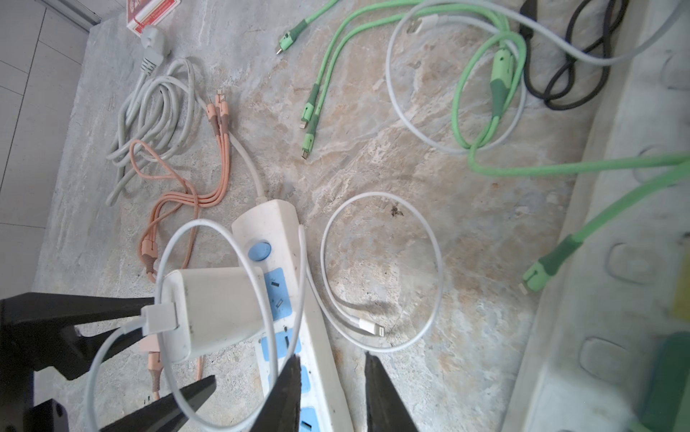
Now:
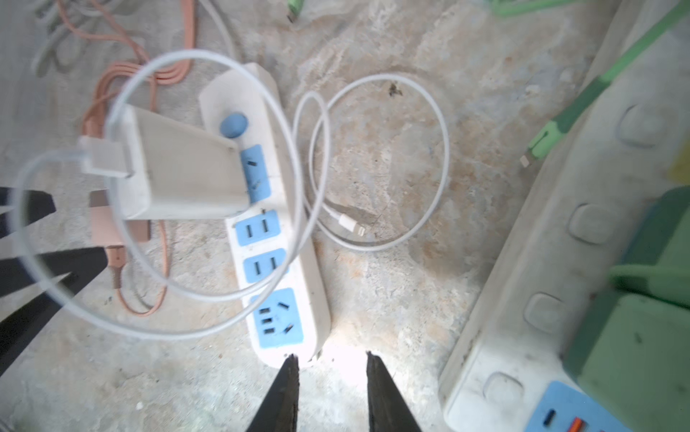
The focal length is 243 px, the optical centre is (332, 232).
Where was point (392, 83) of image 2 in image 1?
[394, 206]
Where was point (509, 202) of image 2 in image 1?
[520, 316]
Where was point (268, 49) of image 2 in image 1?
[287, 179]
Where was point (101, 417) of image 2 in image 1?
out of view
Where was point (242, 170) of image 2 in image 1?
[265, 292]
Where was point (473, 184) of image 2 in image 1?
[480, 298]
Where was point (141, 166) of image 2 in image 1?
[185, 322]
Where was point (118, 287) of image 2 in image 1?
[156, 390]
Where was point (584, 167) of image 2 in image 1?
[581, 301]
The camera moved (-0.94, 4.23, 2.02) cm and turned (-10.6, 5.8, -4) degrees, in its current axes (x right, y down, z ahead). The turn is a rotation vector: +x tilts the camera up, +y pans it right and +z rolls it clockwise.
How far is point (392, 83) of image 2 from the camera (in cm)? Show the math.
Match in image 1: (394, 206)
Lens distortion: small, but non-square pixels can throw off triangulation
Depth ≈ 16.1 cm
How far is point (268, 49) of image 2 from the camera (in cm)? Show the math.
Match in image 1: (287, 179)
Lens distortion: small, but non-square pixels can throw off triangulation
Depth ≈ 18.9 cm
